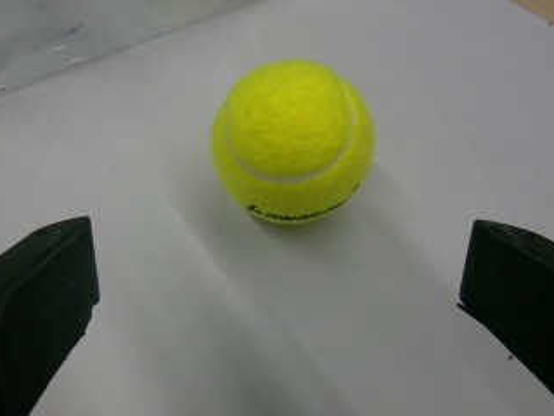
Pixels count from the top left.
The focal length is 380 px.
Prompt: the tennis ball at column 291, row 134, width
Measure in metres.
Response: 0.060 meters

